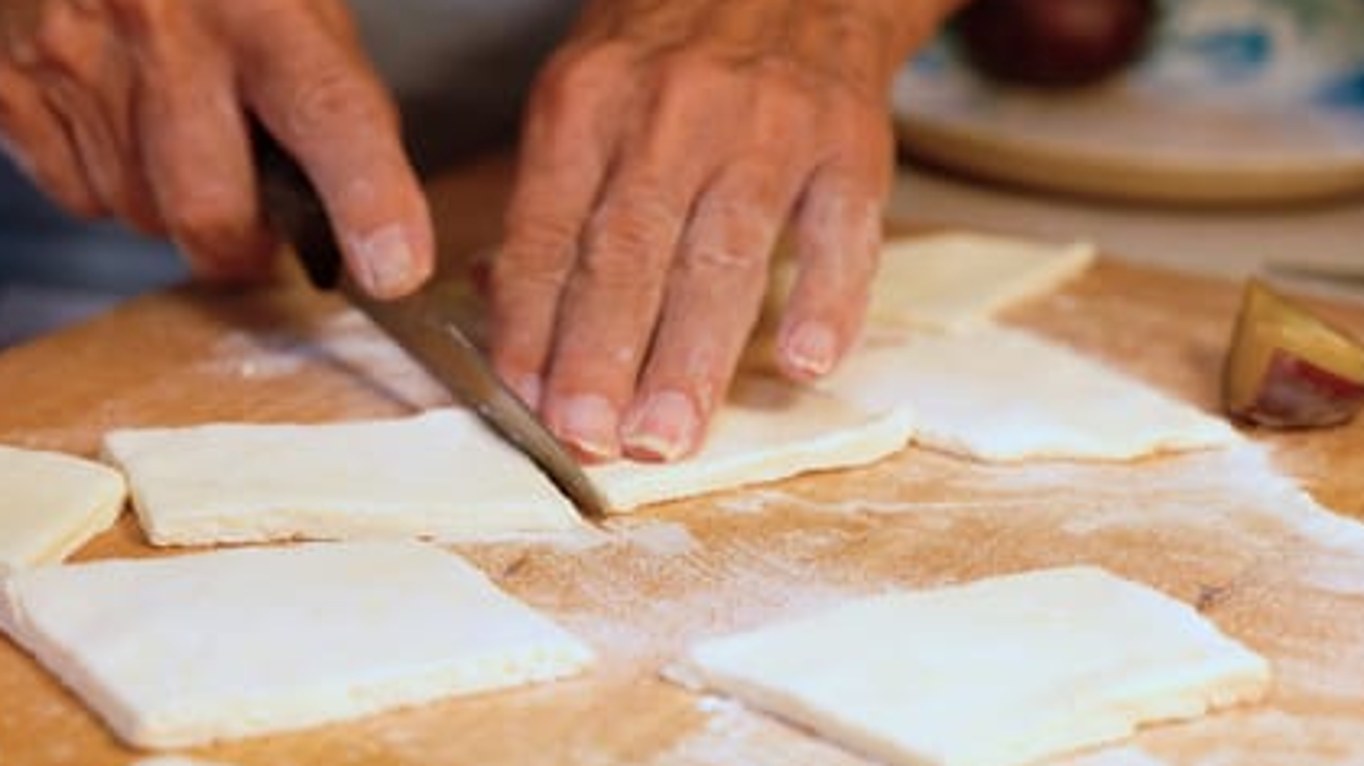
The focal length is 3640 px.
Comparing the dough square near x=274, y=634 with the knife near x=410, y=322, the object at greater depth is the knife.
